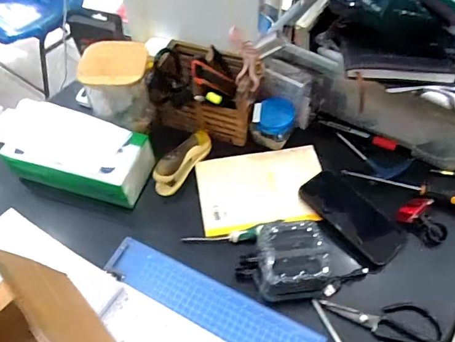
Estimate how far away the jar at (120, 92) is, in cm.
65.4
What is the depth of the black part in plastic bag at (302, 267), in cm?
56.3
